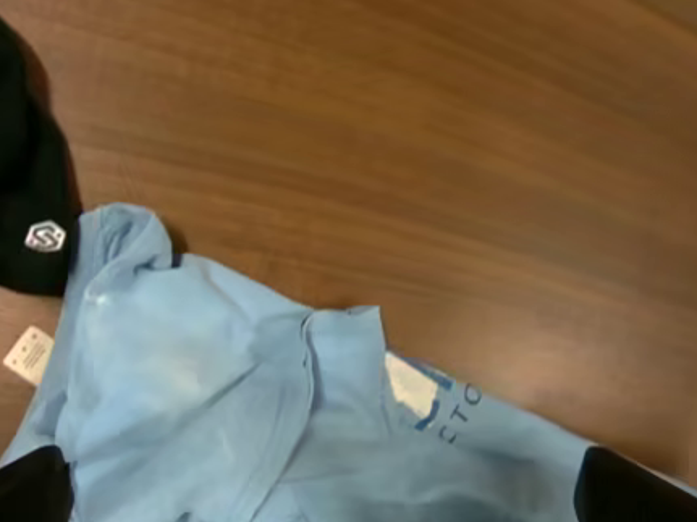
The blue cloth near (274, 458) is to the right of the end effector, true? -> no
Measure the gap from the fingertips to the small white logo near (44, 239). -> 24.8 cm
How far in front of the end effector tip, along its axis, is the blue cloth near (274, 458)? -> 17.4 cm
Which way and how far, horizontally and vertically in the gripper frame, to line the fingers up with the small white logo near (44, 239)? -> left by 15.3 cm / down by 2.9 cm
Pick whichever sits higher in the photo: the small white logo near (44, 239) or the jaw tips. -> the small white logo near (44, 239)
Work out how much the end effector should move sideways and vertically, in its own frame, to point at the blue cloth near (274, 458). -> left by 3.3 cm / down by 16.5 cm
